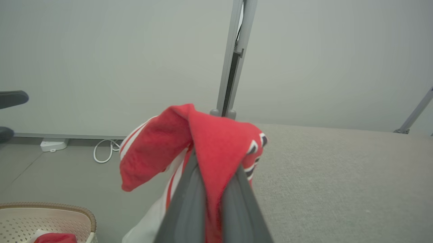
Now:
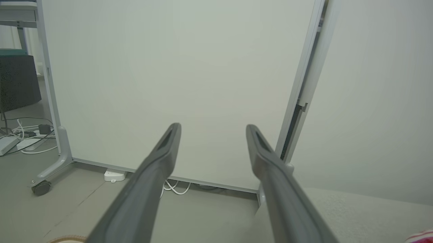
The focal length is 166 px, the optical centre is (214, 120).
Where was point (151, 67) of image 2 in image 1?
[64, 11]
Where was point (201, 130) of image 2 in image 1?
[140, 84]
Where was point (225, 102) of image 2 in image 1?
[161, 50]
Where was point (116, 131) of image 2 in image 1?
[40, 94]
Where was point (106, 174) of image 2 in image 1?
[42, 144]
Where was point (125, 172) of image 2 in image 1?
[66, 140]
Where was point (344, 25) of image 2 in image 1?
out of view
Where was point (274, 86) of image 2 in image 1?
[210, 31]
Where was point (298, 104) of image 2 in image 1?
[235, 51]
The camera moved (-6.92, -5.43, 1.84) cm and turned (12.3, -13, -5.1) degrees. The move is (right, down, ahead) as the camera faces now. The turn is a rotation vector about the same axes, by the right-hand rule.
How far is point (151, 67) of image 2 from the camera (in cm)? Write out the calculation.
Same point in image 1: (64, 11)
Lens distortion: too large to triangulate
Depth ≈ 61.0 cm
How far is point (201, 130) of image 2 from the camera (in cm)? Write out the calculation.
Same point in image 1: (140, 84)
Lens distortion: small
With the camera's turn undone = (140, 84) rotated by (-12.3, 13, 5.1) degrees = (185, 117)
Parallax in x = 185 - 201 = -16 px
Pixels from centre = 185 - 214 = -29 px
Depth = (focal length · move right - pixels from centre · move ahead) / parallax = (166 · (-6.92) - (-29) · 1.84) / (-16) = (-1148.72 - (-53.36)) / (-16) = -1095.36 / (-16) = 68.5 cm
